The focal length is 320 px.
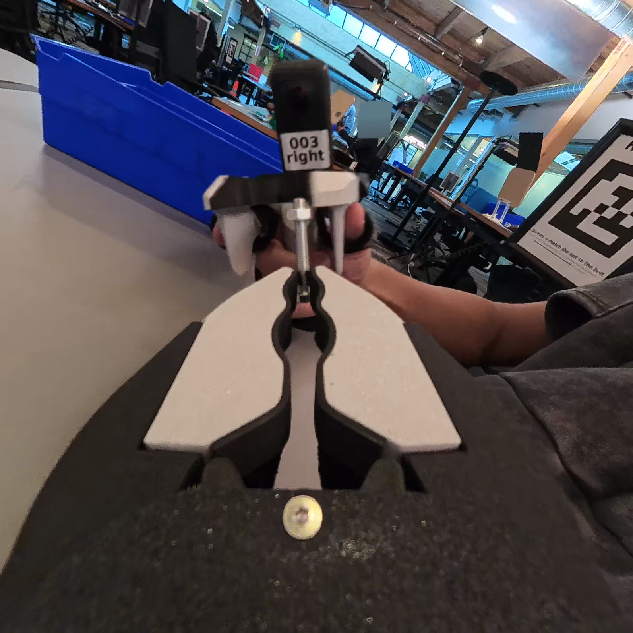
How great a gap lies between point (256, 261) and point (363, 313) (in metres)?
0.179

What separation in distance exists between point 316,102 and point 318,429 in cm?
24.7

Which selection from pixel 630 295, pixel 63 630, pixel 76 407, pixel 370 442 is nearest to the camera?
pixel 63 630

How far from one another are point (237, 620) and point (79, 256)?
276 millimetres

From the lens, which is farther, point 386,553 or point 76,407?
point 76,407

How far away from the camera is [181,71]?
1.829 metres

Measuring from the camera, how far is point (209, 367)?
0.080 m

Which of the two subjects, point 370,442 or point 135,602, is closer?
point 135,602

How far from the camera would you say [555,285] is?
0.663 meters

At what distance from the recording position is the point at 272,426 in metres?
0.071

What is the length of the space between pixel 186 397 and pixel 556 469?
0.809ft

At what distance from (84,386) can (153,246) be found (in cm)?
16.9

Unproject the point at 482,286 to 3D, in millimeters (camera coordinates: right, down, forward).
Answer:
(2030, -395, 3992)

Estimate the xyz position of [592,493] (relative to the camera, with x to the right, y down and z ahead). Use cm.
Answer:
(16.3, 10.3, 20.3)

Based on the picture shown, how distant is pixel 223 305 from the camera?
10.1cm

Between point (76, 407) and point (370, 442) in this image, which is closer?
point (370, 442)

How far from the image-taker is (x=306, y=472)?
0.648ft

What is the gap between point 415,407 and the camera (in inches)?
2.86

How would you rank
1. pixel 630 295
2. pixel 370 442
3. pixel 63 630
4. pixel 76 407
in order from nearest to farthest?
1. pixel 63 630
2. pixel 370 442
3. pixel 76 407
4. pixel 630 295

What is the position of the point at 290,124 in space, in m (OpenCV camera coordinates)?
(-0.021, -0.154, 0.244)

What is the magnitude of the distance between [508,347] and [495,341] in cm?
1.5

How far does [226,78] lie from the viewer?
432.1cm

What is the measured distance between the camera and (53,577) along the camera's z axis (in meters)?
0.044
